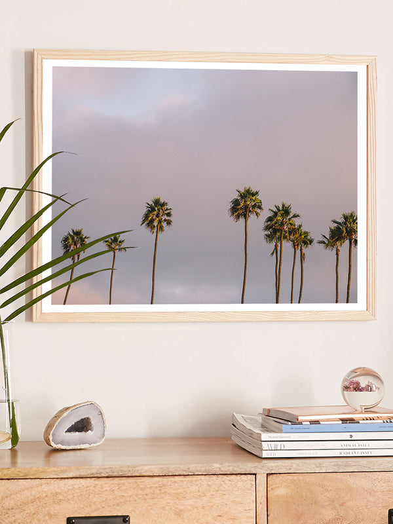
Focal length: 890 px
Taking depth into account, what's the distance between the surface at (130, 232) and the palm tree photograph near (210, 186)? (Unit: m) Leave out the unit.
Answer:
0.19
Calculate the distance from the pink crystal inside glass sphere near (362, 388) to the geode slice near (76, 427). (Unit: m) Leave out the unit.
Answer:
0.55
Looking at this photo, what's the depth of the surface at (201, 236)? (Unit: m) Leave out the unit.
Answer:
1.85
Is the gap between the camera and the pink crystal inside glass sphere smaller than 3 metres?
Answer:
yes
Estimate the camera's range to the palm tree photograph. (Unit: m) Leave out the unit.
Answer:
1.86
